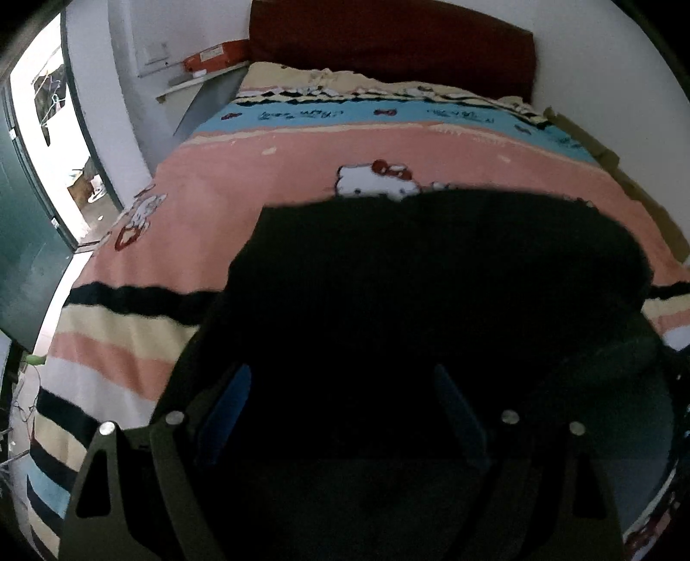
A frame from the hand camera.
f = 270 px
- Depth to pixel x=147, y=338, please. Round it. Don't use digits.
- twenty-one centimetres
- I want to know how far pixel x=182, y=223 is from pixel x=260, y=108. Round it. Don't use digits.
- sixty-six centimetres
- What's the camera depth reading for pixel x=212, y=397? Round it. Don't use digits.
- eight centimetres
- What's the distance from my viewpoint to pixel x=440, y=129? Round it. Don't use digits.
- fifty-eight centimetres
